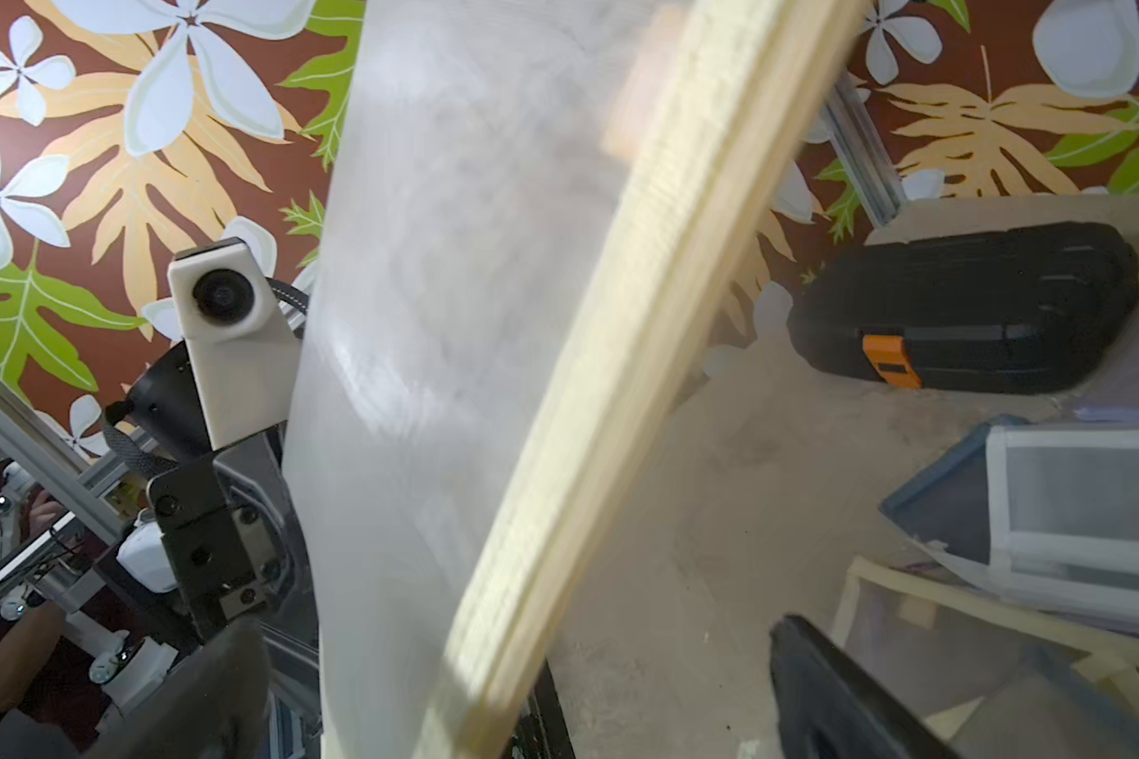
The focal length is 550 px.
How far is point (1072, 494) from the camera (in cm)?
32.6
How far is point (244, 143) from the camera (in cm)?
61.7
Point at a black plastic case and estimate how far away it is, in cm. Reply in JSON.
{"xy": [991, 311], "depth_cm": 43.0}
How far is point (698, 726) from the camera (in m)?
0.411
